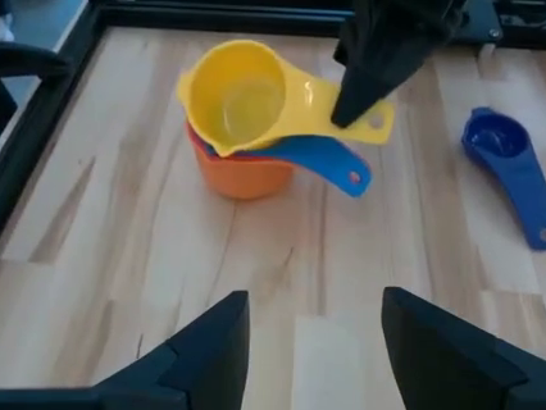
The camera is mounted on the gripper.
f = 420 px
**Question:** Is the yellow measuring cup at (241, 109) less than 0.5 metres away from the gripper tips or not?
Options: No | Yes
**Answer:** Yes

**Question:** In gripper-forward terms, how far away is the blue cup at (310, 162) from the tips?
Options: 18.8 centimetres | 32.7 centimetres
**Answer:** 18.8 centimetres

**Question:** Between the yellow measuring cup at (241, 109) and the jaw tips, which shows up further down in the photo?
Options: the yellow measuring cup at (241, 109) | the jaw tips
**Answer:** the jaw tips

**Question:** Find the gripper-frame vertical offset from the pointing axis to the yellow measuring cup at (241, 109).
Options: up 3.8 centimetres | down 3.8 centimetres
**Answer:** up 3.8 centimetres

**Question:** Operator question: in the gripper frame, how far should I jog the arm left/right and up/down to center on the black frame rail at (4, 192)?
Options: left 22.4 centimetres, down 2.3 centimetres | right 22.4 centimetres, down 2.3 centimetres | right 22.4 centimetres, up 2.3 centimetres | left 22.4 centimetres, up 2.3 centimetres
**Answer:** left 22.4 centimetres, down 2.3 centimetres

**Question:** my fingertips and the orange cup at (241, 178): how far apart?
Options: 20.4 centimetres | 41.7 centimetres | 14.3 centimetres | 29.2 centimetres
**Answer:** 20.4 centimetres

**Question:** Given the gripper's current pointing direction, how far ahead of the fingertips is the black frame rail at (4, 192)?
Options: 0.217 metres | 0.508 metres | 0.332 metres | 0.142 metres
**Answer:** 0.217 metres

